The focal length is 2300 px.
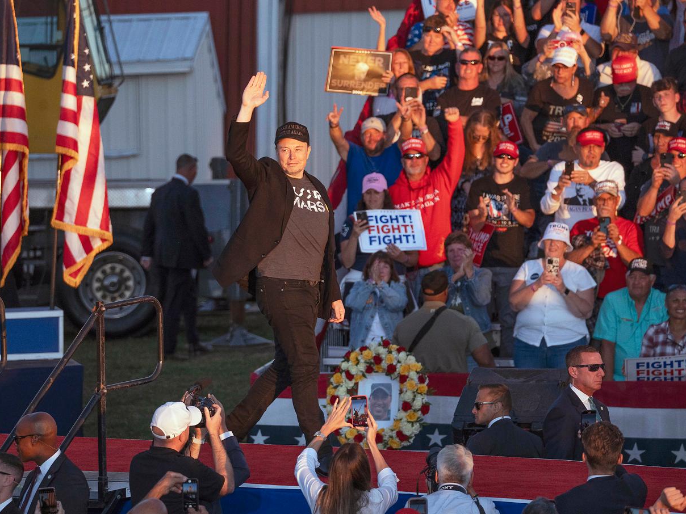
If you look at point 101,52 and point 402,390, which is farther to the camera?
point 101,52

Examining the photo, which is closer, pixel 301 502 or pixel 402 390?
pixel 301 502

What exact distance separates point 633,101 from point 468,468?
38.8 ft

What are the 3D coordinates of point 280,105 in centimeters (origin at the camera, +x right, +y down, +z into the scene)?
(-89, -214, 3253)

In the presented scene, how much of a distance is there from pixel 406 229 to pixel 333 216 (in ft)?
24.2

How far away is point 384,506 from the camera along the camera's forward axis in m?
11.7

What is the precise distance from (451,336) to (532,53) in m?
8.09

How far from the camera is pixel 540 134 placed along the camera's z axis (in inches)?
923

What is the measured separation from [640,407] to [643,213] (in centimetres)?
341

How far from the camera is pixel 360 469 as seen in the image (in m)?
11.5

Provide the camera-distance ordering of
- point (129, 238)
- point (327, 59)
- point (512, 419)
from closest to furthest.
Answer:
point (512, 419) → point (129, 238) → point (327, 59)

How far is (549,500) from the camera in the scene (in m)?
11.5

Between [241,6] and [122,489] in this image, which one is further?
[241,6]

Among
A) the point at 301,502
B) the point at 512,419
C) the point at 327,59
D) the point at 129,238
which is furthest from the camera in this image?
the point at 327,59

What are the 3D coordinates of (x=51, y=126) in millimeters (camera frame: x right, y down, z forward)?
(-3435, -1538, 27128)

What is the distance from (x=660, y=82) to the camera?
2171 centimetres

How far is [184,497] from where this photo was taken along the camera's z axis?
11.7 meters

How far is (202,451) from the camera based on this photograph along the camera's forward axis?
14.8 m

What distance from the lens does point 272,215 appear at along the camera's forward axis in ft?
42.6

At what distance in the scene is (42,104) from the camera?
1065 inches

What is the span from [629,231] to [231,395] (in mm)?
4871

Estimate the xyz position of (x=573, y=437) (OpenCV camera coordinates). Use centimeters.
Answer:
(147, 115, 1466)

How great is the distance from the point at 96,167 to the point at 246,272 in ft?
24.1
